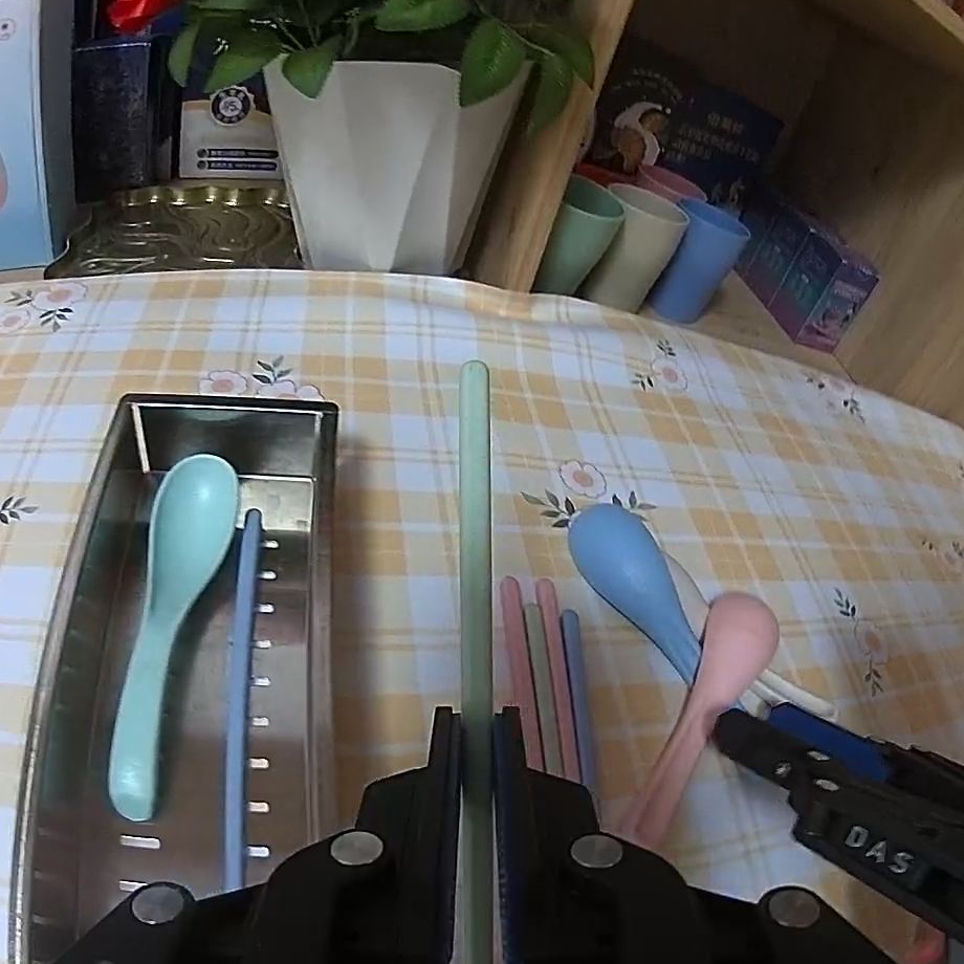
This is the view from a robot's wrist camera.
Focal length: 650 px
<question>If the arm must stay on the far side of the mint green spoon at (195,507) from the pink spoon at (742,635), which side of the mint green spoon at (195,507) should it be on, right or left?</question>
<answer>left</answer>
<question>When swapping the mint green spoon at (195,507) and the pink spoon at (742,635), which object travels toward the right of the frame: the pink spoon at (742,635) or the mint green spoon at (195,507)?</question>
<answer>the mint green spoon</answer>
